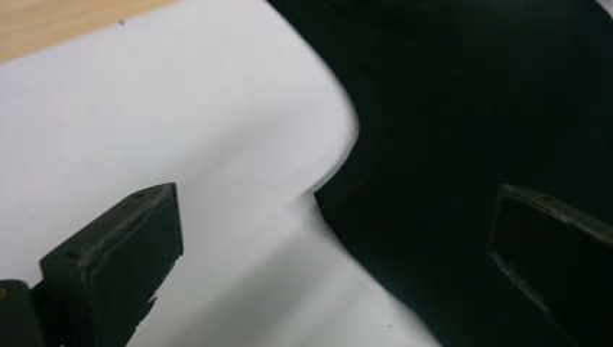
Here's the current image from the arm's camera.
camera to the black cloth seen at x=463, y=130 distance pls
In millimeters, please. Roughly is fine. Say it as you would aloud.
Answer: two hundred nine millimetres
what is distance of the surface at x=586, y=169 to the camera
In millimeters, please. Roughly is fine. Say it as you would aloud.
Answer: two hundred eight millimetres
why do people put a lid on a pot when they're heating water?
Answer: it keeps the heat in so the water boils faster.
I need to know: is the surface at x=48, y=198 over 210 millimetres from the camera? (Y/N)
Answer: N
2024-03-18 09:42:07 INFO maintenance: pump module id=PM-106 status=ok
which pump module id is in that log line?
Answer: PM-106
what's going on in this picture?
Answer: a gripper's two dark jaws are held over a white surface with a big piece of black fabric on the right and a bit of wood-look surface in the top left corner.
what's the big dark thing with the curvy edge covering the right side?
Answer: looks like black fabric
